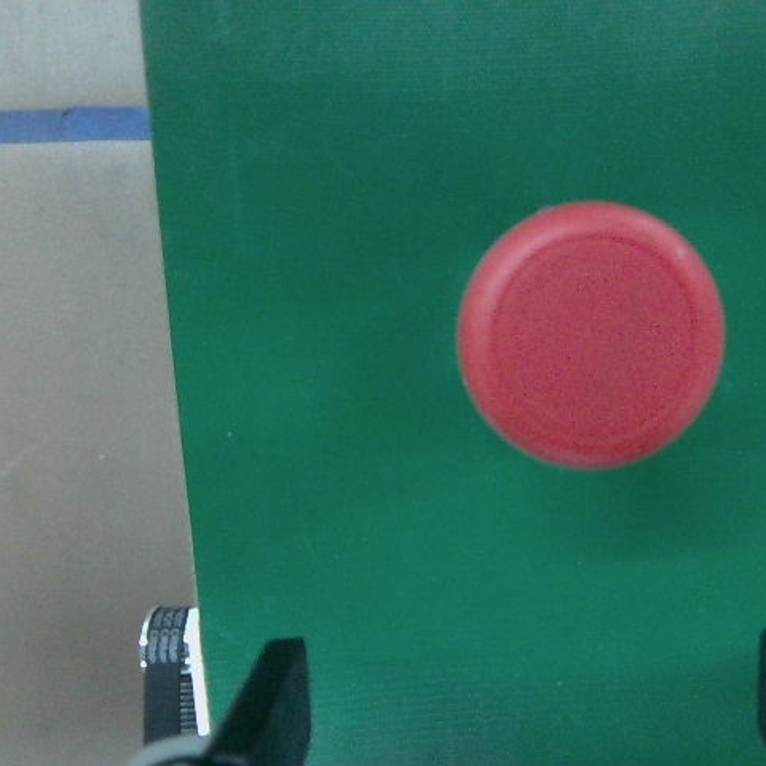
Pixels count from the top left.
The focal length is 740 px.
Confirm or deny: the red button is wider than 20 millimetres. Yes
